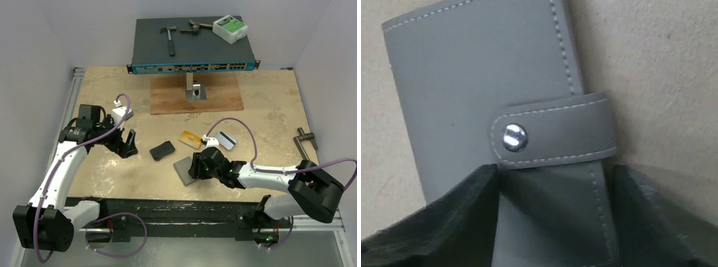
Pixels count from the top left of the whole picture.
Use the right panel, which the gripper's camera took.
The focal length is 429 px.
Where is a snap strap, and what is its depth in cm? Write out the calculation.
Pixel: (562, 130)
Edge pixels: (490, 141), (614, 123)
Size in pixels = √((614 - 490)² + (141 - 123)²) = 125 px
True size ≈ 4.3 cm
Depth = focal length · true size / size in pixels = 429 · 4.3 / 125 = 14.8 cm
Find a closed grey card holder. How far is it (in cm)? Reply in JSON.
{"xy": [474, 80], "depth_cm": 15.1}
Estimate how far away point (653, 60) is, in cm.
14.2
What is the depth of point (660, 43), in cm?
14.0
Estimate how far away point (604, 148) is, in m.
0.137
